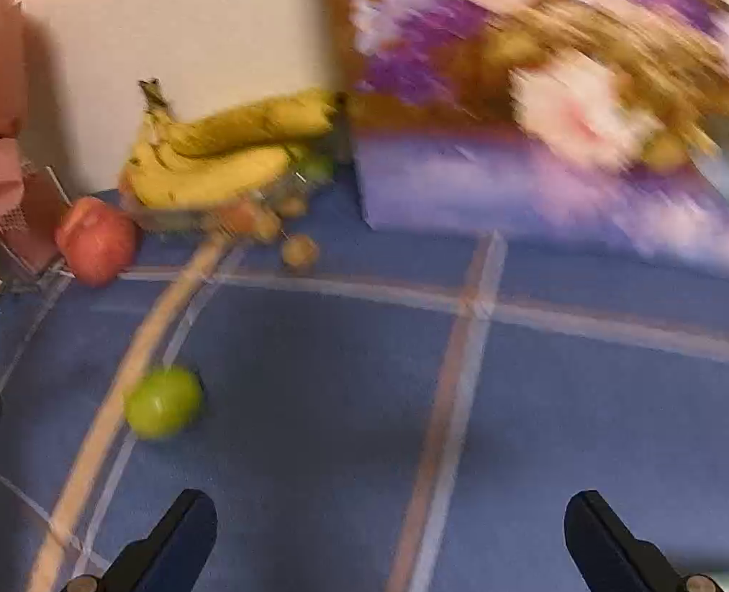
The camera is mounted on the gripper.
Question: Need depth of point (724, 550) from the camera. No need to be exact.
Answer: 0.13 m.

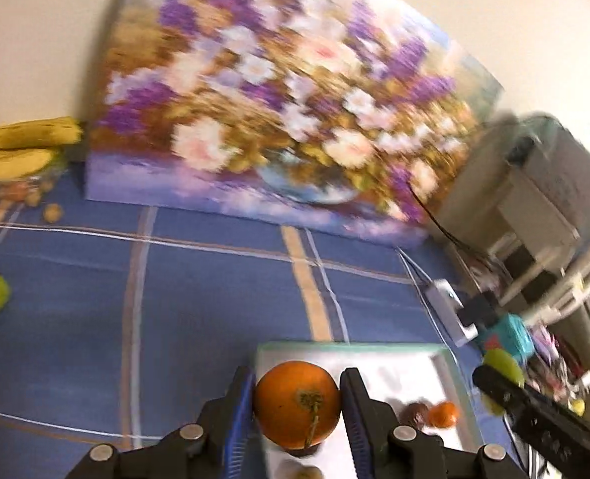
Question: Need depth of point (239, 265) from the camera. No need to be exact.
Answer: 0.37 m.

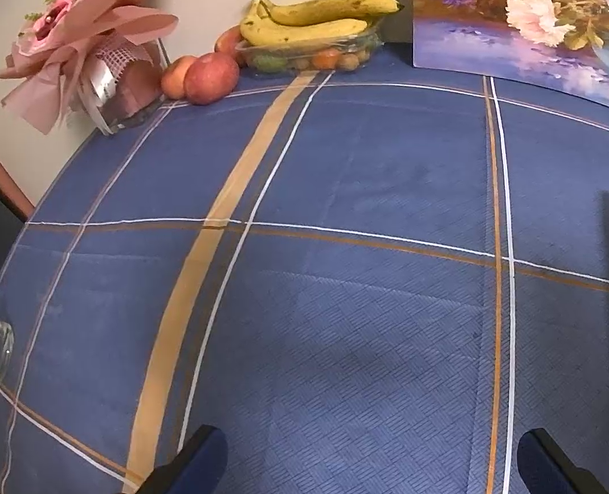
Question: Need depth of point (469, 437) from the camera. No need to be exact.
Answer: 0.16 m.

